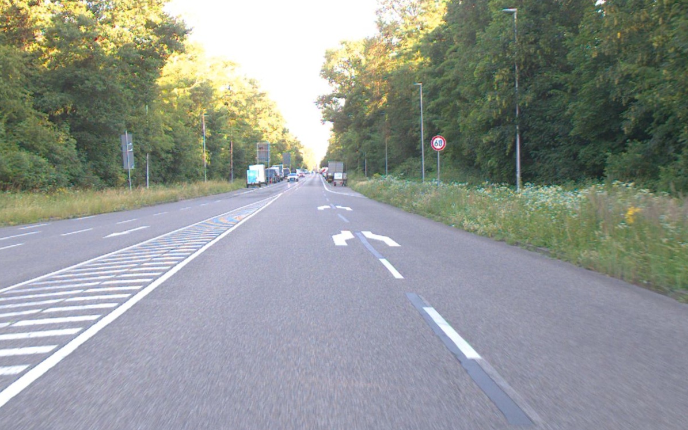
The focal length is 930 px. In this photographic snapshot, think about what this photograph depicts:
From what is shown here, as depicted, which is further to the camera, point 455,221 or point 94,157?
point 94,157

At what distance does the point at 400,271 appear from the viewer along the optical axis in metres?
15.3

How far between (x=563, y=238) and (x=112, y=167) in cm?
4985

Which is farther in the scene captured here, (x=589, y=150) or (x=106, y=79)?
(x=106, y=79)

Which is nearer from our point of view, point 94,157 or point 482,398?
point 482,398

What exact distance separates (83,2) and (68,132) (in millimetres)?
8822

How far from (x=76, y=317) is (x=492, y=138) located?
34.8 meters

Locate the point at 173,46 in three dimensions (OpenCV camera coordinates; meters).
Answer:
(-11.37, -10.70, 61.22)

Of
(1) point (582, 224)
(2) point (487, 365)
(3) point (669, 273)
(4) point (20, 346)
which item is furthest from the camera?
(1) point (582, 224)

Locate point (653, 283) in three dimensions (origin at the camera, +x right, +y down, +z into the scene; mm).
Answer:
(4305, 901, 13071)

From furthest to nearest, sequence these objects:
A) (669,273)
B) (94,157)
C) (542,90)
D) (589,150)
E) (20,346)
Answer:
(94,157) > (542,90) > (589,150) > (669,273) > (20,346)

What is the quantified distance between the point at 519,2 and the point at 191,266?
38.7 m

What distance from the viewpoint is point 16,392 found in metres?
6.74

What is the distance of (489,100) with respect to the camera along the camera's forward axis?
136 ft

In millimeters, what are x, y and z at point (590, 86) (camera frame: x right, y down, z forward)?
(9427, -4718, 35585)

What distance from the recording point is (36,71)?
58972mm

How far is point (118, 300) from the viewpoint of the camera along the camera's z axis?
11585 millimetres

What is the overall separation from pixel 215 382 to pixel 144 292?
559 cm

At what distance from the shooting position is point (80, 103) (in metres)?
59.0

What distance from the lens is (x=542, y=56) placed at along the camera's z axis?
42.5 meters

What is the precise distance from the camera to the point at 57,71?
202 ft

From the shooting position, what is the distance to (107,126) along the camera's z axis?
64.1 m

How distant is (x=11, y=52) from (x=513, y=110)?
29.9m
